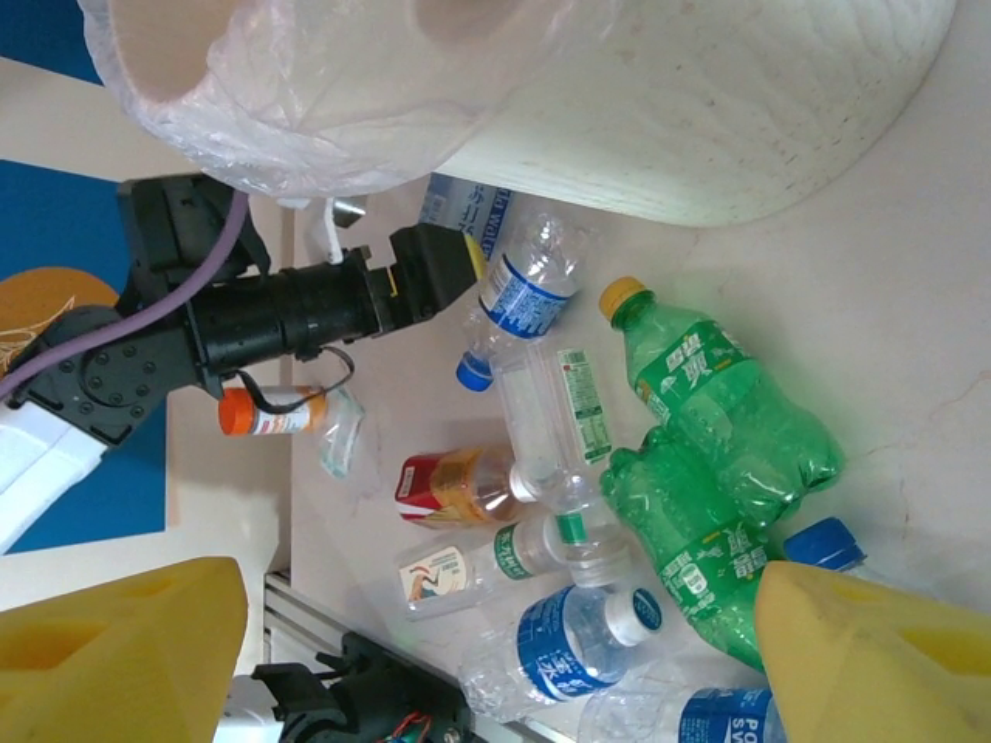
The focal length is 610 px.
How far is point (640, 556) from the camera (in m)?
0.393
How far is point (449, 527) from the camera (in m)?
0.472
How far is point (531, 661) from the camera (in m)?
0.382
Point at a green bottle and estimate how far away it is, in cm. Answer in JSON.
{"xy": [768, 449], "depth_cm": 28.8}
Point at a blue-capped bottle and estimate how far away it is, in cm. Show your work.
Position in the image: (531, 279)
Edge pixels: (482, 282), (559, 313)
Span in the image = √((559 - 482)² + (313 - 282)²) = 83 px
True span ≈ 5.9 cm
Distance from the camera = focal length × true span / span in the image = 610 × 5.9 / 83 = 43.4 cm
